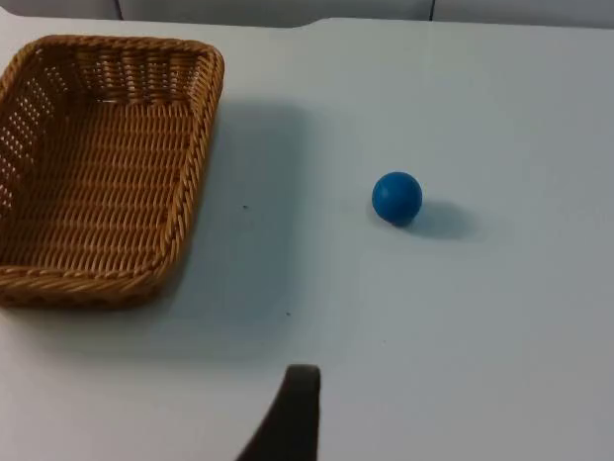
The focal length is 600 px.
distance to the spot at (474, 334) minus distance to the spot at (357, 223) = -74 mm
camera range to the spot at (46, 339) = 443 mm
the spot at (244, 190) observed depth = 546 mm
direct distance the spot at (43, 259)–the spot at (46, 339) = 72 mm
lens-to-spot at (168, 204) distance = 521 mm
